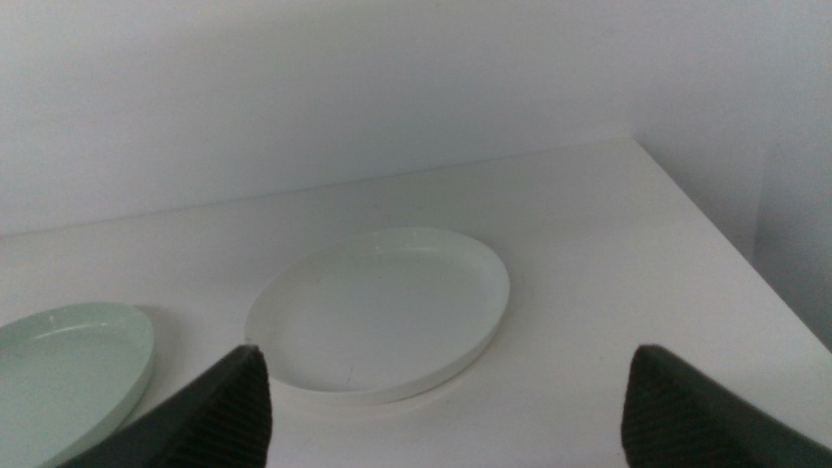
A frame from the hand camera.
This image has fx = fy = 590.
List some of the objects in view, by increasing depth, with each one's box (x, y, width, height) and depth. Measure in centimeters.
1. light green plate: [0, 303, 153, 165]; 41.2 cm
2. white oval plate: [246, 228, 264, 176]; 41.2 cm

